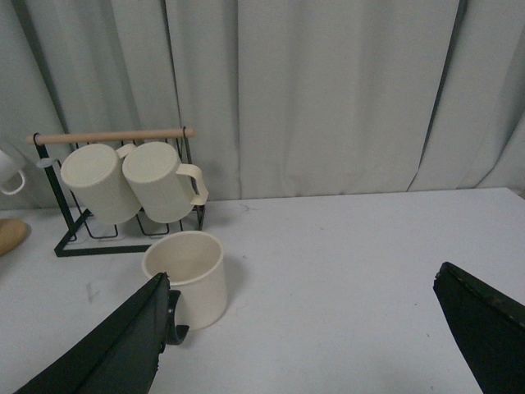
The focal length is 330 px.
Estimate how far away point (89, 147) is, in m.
0.446
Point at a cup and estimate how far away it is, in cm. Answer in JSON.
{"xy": [190, 256], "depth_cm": 43.5}
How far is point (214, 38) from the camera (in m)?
0.459
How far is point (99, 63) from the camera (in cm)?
47.7
